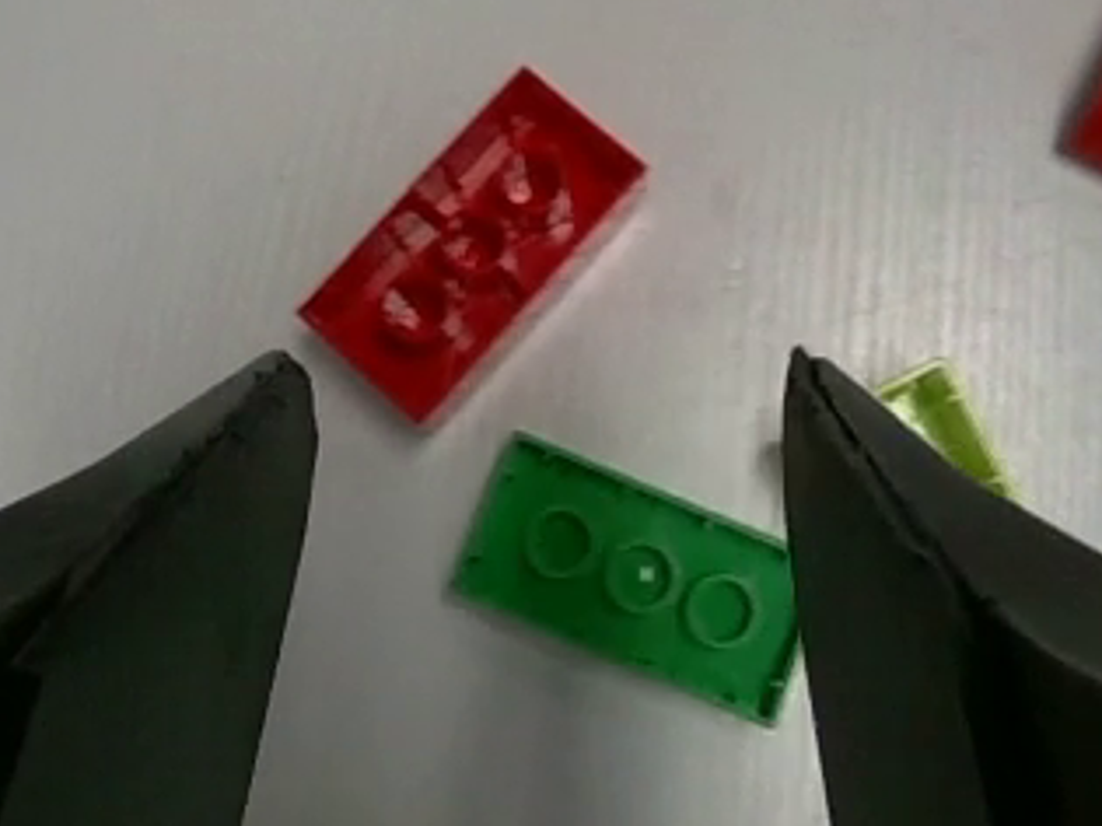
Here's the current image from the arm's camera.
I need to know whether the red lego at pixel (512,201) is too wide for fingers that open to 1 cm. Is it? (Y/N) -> Y.
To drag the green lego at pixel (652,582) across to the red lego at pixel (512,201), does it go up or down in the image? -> Up.
